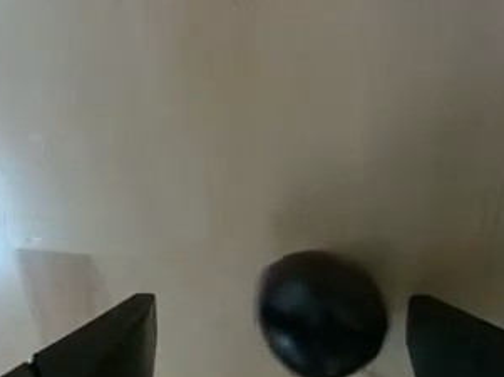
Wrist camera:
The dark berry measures 2.5 cm across.
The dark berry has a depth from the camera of 10.8 cm.
